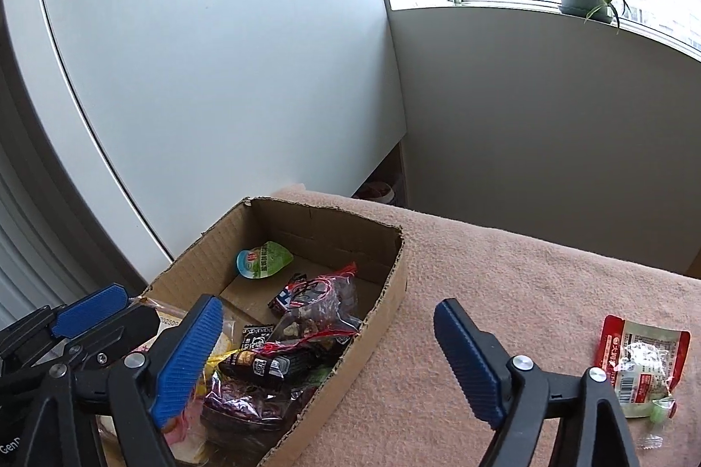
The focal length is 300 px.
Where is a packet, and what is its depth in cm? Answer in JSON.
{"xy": [263, 261], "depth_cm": 26.5}
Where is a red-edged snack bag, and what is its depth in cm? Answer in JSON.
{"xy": [323, 302], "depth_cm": 16.8}
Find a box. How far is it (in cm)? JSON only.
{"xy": [325, 239], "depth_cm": 25.6}
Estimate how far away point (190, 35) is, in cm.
25.4
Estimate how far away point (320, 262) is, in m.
0.275
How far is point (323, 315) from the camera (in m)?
0.162
